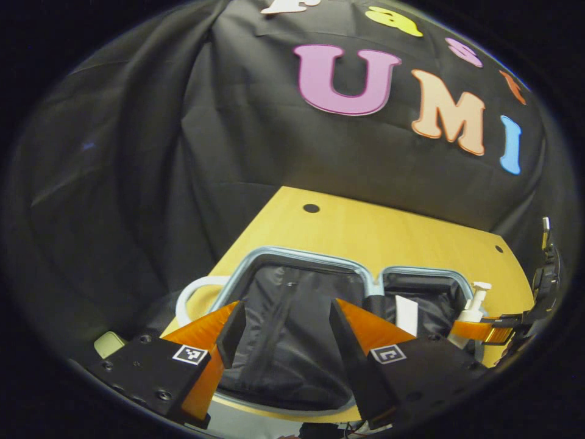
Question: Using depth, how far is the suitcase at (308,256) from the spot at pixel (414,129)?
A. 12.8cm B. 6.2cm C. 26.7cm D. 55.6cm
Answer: D

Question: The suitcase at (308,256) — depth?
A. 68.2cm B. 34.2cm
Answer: B

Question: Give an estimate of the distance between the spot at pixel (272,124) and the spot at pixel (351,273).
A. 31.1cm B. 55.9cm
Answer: B

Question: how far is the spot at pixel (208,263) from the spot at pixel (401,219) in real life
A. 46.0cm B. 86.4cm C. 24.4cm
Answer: B

